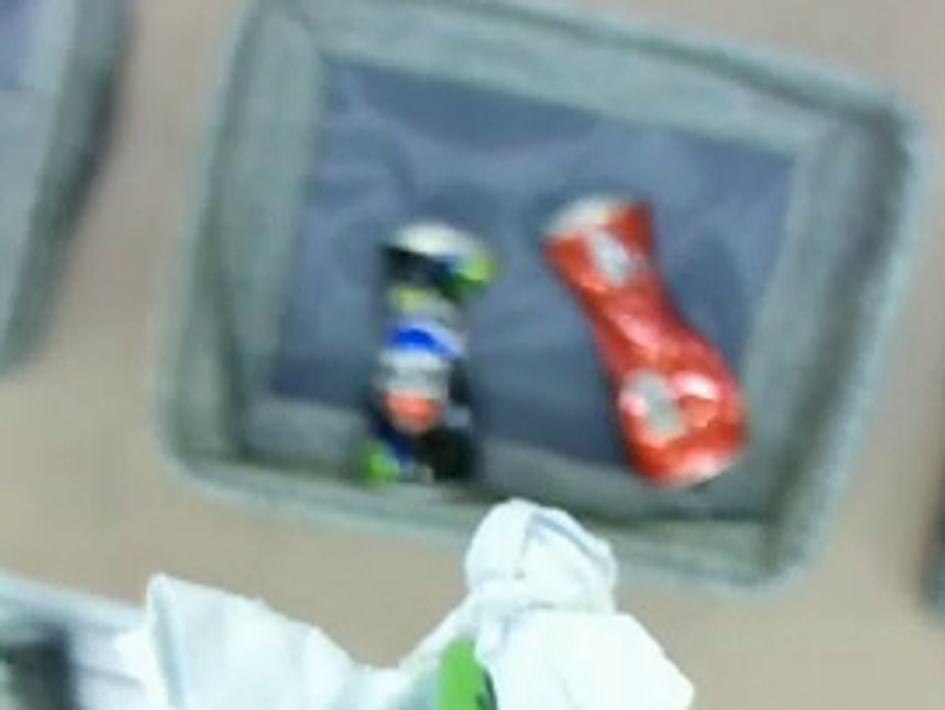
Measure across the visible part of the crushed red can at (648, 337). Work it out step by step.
Physical size ~ 12.7 cm
Opposite edges: (591, 198), (705, 476)
Apparent size = sqrt((705 - 591)**2 + (476 - 198)**2) = 300 px
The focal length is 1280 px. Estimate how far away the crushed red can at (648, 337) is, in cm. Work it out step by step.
Distance = focal length * physical size / apparent size = 1280 * 12.7 / 300 = 54.2 cm
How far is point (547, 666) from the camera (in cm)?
13.2
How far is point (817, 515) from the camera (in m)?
0.524
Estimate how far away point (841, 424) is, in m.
0.521
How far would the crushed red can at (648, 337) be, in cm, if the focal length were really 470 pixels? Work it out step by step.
Distance = focal length * physical size / apparent size = 470 * 12.7 / 300 = 19.9 cm
